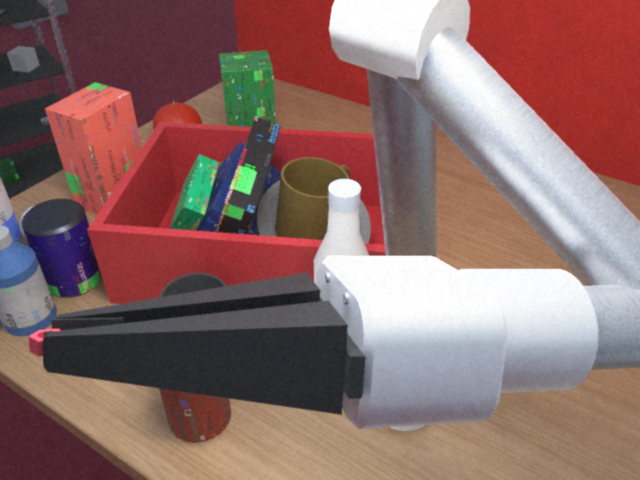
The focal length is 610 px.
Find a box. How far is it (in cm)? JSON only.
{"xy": [95, 141], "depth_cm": 85.3}
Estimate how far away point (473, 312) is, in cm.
24.9
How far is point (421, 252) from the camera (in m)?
0.48
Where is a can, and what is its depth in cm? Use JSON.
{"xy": [62, 246], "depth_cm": 74.0}
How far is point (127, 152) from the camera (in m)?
0.92
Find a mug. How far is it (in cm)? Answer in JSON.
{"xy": [302, 207], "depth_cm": 73.2}
